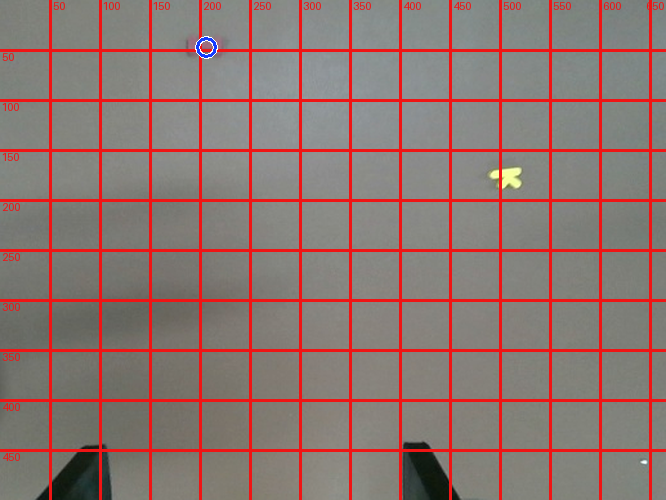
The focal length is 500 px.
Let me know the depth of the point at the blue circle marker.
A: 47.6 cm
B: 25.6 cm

A

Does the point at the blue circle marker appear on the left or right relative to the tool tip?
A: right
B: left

B

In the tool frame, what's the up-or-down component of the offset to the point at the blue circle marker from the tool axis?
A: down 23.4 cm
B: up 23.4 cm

B

